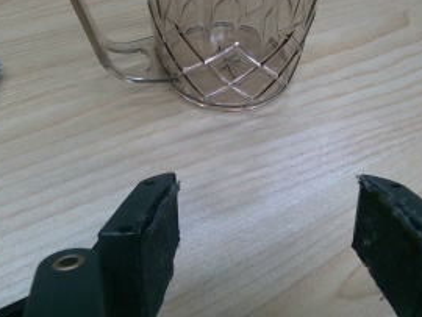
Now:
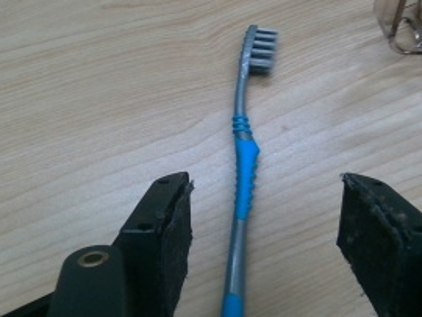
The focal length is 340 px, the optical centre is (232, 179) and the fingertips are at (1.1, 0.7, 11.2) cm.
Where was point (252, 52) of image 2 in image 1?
out of view
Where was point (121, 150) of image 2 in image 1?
out of view
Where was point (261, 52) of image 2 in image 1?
out of view
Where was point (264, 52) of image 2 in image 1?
out of view
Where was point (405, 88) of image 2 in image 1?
[141, 117]
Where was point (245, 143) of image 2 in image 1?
out of view
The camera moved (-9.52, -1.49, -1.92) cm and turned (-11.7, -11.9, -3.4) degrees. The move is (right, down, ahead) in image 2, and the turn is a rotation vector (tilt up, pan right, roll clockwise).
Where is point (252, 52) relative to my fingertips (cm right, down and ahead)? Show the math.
Match in image 1: out of view, so can't triangulate
Estimated depth ≈ 17.0 cm
Right of the camera = (x − centre x) × depth / focal length = (252 − 232) × 17.0 / 340 = 1.0 cm
Down from the camera = (y − centre y) × depth / focal length = (52 − 179) × 17.0 / 340 = -6.3 cm
Offset = (right, down, depth) − fingertips = (1.0, -6.3, 17.0) − (1.1, 0.7, 11.2) = (-0.1, -7.0, 5.8) cm
Would the fingertips close on that exact spot? no
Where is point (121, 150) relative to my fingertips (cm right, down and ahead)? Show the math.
Match in image 1: out of view, so can't triangulate
Estimated depth ≈ 16.9 cm
Right of the camera = (x − centre x) × depth / focal length = (121 − 232) × 16.9 / 340 = -5.5 cm
Down from the camera = (y − centre y) × depth / focal length = (150 − 179) × 16.9 / 340 = -1.4 cm
Offset = (right, down, depth) − fingertips = (-5.5, -1.4, 16.9) − (1.1, 0.7, 11.2) = (-6.6, -2.1, 5.7) cm
Would the fingertips close on that exact spot? no
